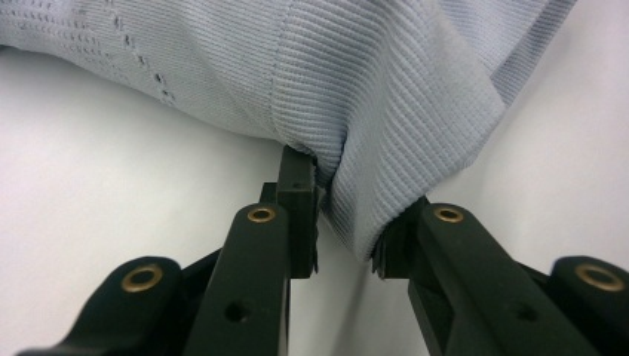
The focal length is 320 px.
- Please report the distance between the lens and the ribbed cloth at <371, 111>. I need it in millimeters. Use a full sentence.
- Measured from the camera, the ribbed cloth at <371, 111> is 82 mm away.
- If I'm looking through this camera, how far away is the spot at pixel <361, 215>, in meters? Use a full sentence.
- The spot at pixel <361, 215> appears at a camera distance of 0.089 m.
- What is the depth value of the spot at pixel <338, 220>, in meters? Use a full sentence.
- The spot at pixel <338, 220> appears at a camera distance of 0.099 m.
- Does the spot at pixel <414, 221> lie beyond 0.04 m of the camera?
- yep
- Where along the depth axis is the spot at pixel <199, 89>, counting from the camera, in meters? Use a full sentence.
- The range from the camera to the spot at pixel <199, 89> is 0.115 m.
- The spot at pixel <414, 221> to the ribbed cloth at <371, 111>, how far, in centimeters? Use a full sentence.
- Going straight from the spot at pixel <414, 221> to the ribbed cloth at <371, 111> covers 3.0 cm.
